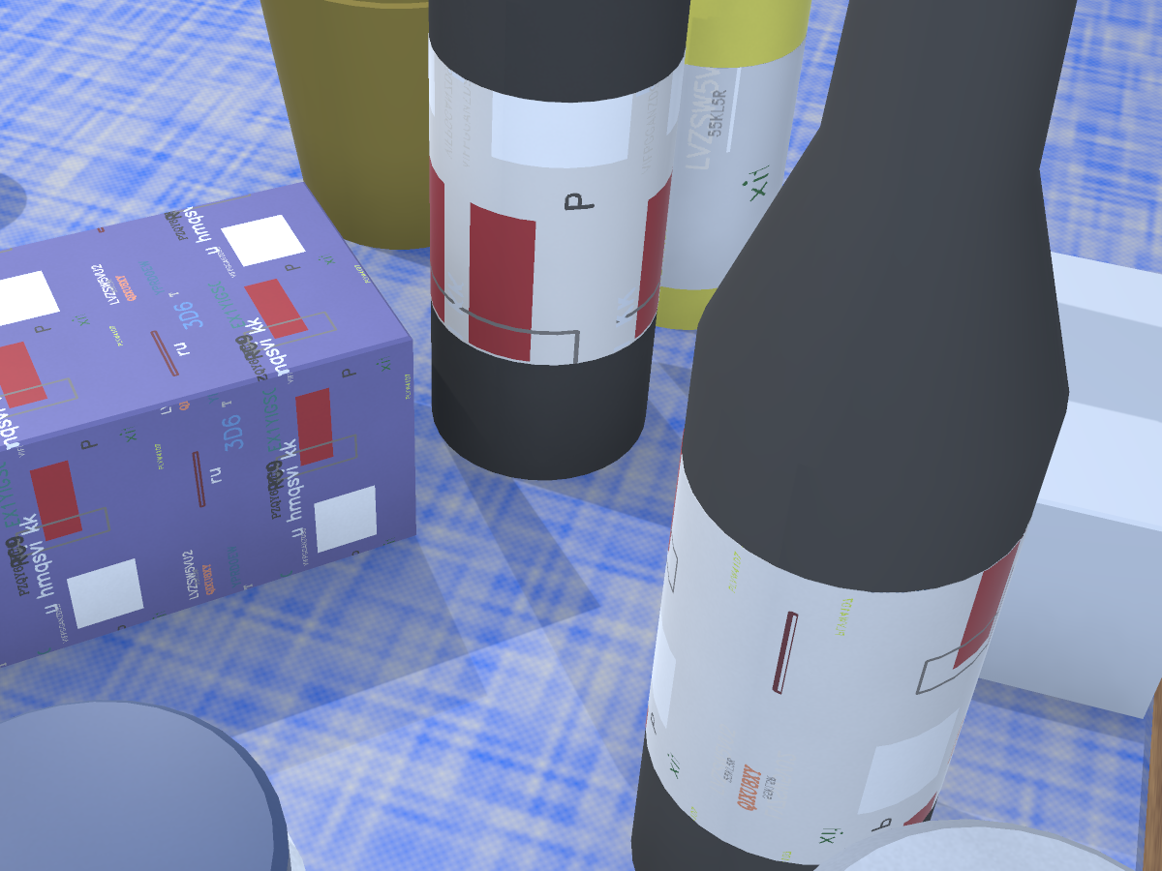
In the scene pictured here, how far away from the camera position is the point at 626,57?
36.1 centimetres

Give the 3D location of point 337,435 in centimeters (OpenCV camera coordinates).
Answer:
(-5.7, 0.0, 38.7)

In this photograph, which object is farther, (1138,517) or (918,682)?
(1138,517)

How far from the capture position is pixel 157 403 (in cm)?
35.7

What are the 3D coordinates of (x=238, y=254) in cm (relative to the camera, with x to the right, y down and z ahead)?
(-8.3, -4.4, 39.9)

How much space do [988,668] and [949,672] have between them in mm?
120

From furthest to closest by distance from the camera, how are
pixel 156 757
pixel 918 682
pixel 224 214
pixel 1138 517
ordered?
1. pixel 224 214
2. pixel 1138 517
3. pixel 918 682
4. pixel 156 757

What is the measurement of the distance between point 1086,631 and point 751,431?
0.531ft

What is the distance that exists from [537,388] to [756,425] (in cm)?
17.4

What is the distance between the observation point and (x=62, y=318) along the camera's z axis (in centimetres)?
37.7

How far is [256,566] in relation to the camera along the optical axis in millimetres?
402

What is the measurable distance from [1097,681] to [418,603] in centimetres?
16.3

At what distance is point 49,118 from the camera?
56.0 cm

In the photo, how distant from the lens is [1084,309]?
41.0 cm

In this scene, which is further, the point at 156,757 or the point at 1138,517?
the point at 1138,517

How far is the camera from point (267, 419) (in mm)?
374

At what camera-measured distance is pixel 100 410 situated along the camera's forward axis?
354 millimetres

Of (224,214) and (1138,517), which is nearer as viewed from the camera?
(1138,517)

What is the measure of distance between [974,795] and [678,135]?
0.624ft

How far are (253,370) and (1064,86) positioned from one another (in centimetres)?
37.1

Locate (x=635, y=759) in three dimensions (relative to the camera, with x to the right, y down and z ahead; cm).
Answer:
(1.2, 7.3, 37.5)

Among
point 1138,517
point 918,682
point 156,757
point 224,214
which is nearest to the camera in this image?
point 156,757

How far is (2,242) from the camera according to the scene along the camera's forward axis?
506 mm
